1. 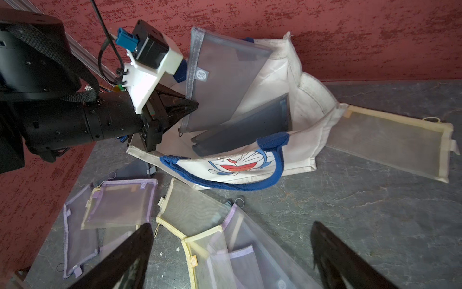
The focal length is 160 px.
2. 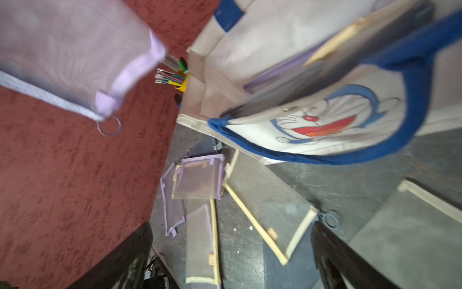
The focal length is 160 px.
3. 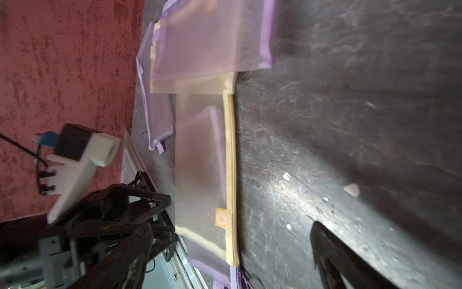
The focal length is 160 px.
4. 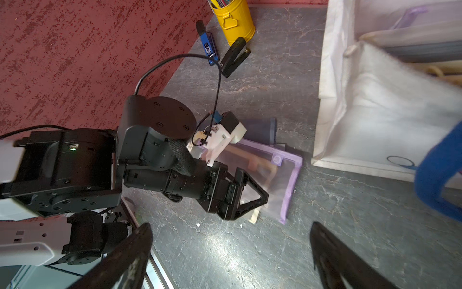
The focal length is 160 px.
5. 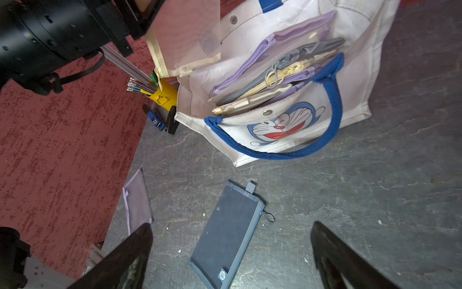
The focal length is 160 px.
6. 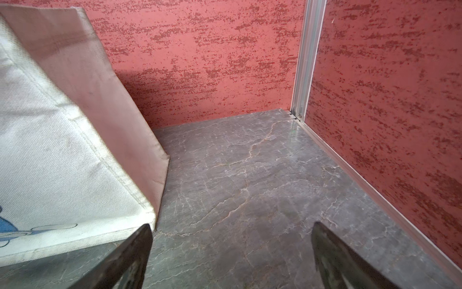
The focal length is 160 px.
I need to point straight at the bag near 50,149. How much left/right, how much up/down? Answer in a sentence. That's 15 centimeters left and 2 centimeters up.
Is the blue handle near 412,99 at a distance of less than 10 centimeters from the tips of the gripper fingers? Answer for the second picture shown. Nope.
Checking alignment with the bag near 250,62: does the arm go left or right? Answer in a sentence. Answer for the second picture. Pretty sure it's right.
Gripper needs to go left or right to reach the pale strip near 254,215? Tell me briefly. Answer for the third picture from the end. Right.
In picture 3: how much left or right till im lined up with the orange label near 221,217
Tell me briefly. Should be 1 centimeter left.
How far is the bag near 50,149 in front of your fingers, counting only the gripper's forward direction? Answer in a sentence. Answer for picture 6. The bag near 50,149 is 5 centimeters ahead.
